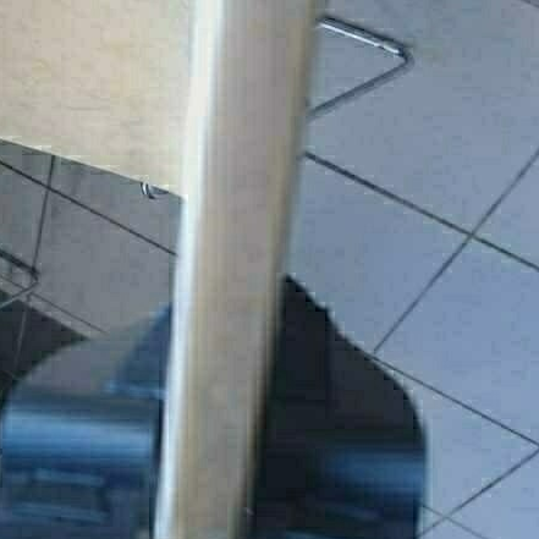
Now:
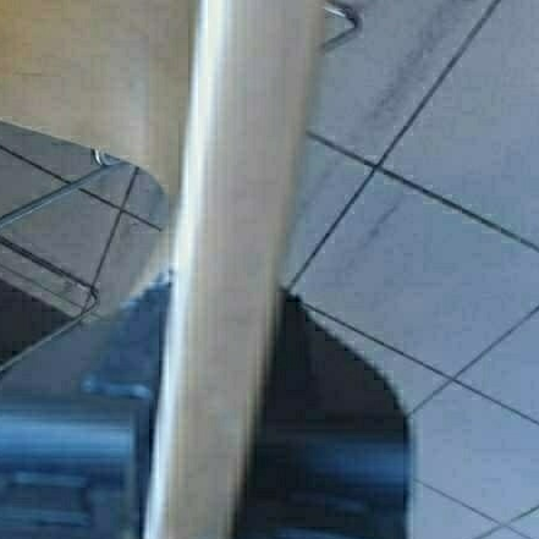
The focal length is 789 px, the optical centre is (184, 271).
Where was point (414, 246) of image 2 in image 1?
[318, 217]
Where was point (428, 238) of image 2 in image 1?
[329, 209]
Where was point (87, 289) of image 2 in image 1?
[28, 269]
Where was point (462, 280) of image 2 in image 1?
[368, 253]
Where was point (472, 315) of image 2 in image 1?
[383, 292]
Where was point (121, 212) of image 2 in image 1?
[49, 191]
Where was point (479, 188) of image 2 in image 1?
[370, 154]
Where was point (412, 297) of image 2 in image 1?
[324, 273]
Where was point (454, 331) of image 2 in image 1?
[369, 310]
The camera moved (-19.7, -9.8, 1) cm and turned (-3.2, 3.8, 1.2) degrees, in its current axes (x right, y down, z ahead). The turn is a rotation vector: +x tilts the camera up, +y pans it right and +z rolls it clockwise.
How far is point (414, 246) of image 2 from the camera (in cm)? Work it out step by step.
Same point in image 1: (318, 217)
Lens distortion: small
With the camera's turn undone = (318, 217) rotated by (3.2, -3.8, -1.2) degrees = (264, 171)
Disparity in x = 264 - 414 = -150 px
Pixels from centre = 264 - 184 = 80 px
Depth = (focal length * move right - pixels from centre * move ahead) / disparity = (789 * (-19.7) - 80 * 1) / (-150) = (-15543.3 - 80) / (-150) = -15623.3 / (-150) = 104.2 cm
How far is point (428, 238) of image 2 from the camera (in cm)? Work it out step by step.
Same point in image 1: (329, 209)
Lens distortion: small
With the camera's turn undone = (329, 209) rotated by (3.2, -3.8, -1.2) degrees = (274, 163)
Disparity in x = 274 - 428 = -154 px
Pixels from centre = 274 - 184 = 90 px
Depth = (focal length * move right - pixels from centre * move ahead) / disparity = (789 * (-19.7) - 90 * 1) / (-154) = (-15543.3 - 90) / (-154) = -15633.3 / (-154) = 101.5 cm
